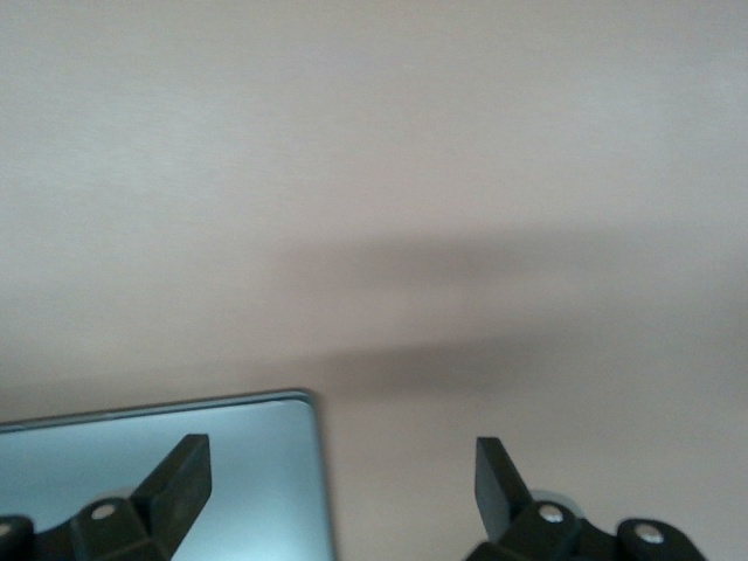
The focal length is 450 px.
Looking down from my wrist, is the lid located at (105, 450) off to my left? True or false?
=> True.
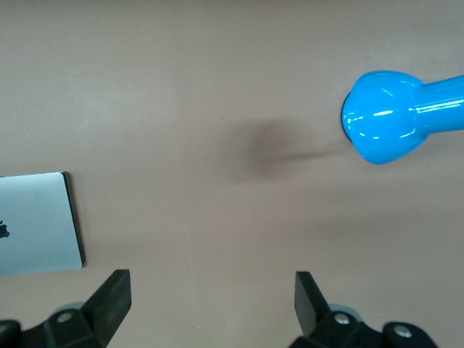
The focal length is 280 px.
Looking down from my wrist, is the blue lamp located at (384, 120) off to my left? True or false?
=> False.
